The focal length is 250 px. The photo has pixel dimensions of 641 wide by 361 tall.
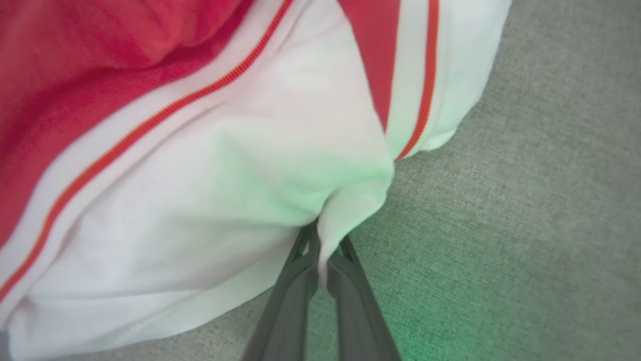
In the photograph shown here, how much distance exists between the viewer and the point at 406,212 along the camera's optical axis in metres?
0.098

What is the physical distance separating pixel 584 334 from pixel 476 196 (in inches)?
2.77

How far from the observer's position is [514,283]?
0.307 feet

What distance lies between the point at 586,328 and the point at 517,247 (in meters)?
0.044

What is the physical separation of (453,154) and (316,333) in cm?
9.1

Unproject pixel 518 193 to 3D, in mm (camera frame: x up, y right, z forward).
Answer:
(2, 78, 95)

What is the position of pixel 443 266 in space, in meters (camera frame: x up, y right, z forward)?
(-0.027, 0.048, 0.096)

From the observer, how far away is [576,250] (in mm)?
92

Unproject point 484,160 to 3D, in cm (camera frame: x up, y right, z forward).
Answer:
(1.5, 6.5, 9.7)

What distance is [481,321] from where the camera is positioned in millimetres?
94

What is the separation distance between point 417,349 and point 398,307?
0.018 meters

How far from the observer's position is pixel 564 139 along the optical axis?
0.095 metres

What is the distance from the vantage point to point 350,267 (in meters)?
0.075

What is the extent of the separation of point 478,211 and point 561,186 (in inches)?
1.37

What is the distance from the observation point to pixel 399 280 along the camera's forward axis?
0.320 ft

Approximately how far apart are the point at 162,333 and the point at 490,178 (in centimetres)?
14.3

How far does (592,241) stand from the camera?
92 mm

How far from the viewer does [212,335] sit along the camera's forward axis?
104 millimetres
